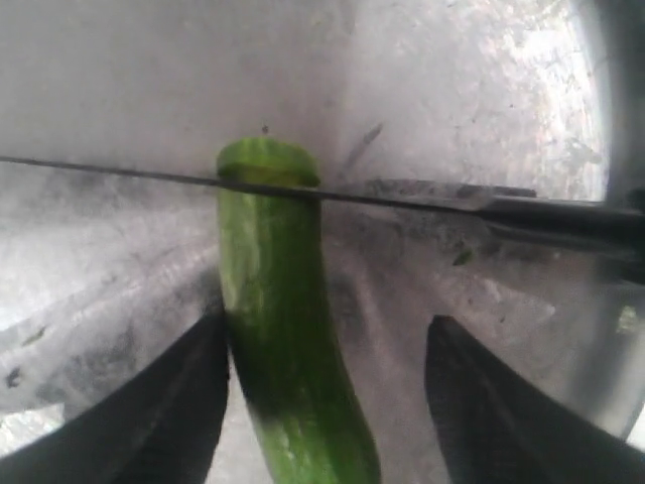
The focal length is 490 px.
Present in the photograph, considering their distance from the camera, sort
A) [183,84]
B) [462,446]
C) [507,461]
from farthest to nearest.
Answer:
[183,84], [462,446], [507,461]

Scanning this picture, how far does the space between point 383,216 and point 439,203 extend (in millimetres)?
19

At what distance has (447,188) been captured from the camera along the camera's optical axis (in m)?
0.151

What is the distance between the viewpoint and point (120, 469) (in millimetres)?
61

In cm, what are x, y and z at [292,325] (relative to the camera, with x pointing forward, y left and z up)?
(10.7, 0.6, -2.3)

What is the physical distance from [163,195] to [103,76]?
0.030m

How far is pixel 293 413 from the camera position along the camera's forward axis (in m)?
0.106

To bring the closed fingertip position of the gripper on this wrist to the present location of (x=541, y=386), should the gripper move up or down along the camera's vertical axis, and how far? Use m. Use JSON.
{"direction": "down", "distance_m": 0.026}

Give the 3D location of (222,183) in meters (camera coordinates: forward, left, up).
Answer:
(0.111, 0.022, 0.008)

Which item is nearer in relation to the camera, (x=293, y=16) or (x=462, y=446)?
(x=462, y=446)

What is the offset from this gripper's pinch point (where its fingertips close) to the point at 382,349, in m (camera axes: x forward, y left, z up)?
(0.030, -0.017, -0.007)

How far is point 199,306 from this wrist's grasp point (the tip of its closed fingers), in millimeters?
34

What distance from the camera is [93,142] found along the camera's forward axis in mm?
112

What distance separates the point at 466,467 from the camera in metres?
0.093

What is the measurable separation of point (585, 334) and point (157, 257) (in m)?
0.148

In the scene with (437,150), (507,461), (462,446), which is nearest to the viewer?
(507,461)

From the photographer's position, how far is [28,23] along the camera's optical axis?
4.27 inches

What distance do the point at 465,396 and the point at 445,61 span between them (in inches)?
3.87

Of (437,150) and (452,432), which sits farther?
(437,150)

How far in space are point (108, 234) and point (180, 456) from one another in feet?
0.174

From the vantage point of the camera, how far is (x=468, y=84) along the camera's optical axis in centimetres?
15.2

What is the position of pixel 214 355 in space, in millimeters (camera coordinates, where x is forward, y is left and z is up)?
(104, 22, -28)

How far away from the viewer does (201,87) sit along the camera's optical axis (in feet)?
0.397

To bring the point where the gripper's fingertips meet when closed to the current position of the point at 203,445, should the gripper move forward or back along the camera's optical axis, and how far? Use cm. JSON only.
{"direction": "back", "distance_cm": 2.1}

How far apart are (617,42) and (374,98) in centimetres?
9.5

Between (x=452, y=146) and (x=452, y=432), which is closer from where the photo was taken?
(x=452, y=432)

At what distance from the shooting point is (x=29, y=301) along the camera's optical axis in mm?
110
